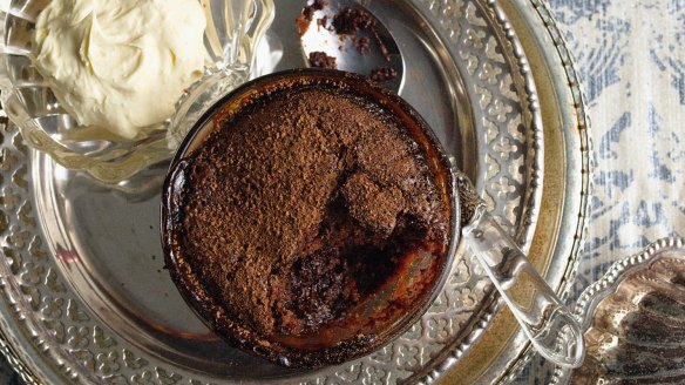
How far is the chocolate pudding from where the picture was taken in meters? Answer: 0.478
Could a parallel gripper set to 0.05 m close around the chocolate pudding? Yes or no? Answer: No
